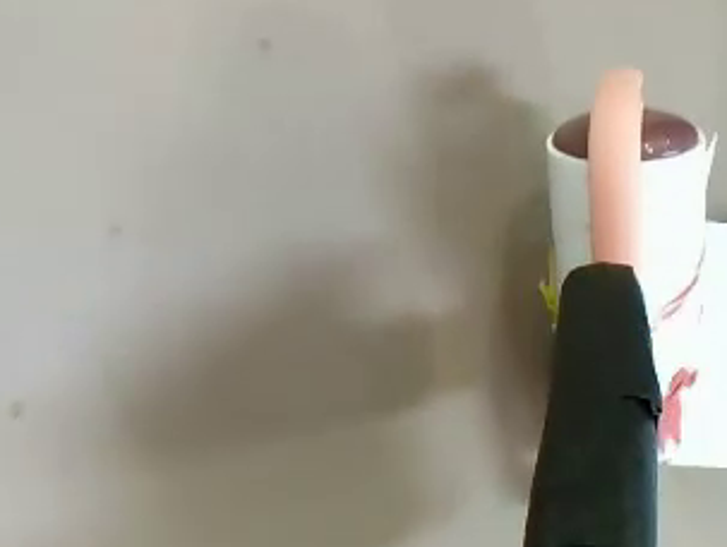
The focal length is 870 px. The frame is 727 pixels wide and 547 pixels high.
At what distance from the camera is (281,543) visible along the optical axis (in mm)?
208

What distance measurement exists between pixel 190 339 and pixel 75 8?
7.6 cm

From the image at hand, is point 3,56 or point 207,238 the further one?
point 207,238

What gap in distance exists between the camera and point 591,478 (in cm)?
12.1

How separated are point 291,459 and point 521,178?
11.5 centimetres

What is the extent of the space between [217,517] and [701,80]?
27.0cm

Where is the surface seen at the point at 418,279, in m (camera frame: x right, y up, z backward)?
(0.015, -0.002, -0.239)

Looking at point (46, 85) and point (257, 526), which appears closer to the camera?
point (46, 85)

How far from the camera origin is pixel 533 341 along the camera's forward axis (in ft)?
0.896

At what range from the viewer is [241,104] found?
199 millimetres

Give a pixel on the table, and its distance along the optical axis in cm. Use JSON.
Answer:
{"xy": [113, 267], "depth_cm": 17.9}

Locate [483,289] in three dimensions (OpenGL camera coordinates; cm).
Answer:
(3.5, -0.4, -25.6)

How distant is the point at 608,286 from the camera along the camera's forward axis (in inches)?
7.02

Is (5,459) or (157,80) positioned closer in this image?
(5,459)

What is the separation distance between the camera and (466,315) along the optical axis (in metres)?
0.252

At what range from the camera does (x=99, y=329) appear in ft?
0.580

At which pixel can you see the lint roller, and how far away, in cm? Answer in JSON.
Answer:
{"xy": [627, 183], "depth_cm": 20.3}

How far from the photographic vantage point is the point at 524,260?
0.881 ft

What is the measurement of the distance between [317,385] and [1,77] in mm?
106
